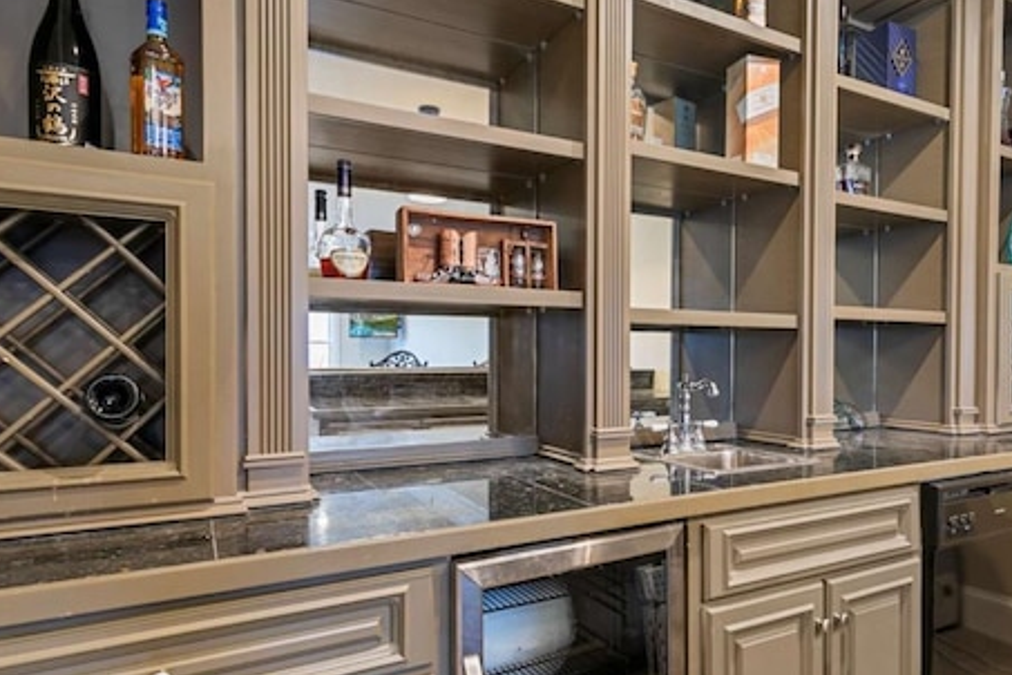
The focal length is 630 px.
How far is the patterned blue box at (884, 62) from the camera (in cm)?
222.3
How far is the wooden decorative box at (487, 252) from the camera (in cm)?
154.9
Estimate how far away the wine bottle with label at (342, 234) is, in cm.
144.0
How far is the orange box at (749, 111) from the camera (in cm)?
188.7
